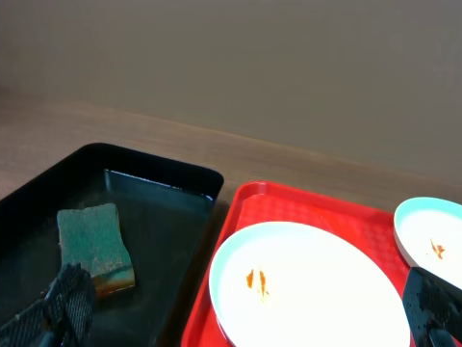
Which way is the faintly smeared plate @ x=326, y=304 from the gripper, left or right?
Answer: right
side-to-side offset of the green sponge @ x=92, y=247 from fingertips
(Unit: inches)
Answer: left by 5.3 in
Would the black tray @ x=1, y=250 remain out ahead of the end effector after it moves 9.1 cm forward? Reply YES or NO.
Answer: YES
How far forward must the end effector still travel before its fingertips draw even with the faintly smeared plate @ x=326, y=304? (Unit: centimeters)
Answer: 14.5 cm
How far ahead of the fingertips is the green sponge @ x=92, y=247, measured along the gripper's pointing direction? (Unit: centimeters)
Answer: 14.4 cm
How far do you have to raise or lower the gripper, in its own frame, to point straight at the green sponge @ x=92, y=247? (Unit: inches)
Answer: down by 4.1 in
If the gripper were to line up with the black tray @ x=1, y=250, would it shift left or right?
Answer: left
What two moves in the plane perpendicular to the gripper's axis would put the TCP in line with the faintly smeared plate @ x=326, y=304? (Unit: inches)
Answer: right by 3.0 in; down by 6.8 in
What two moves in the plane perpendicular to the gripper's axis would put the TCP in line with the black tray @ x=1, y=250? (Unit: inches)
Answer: left by 8.9 in; down by 4.5 in
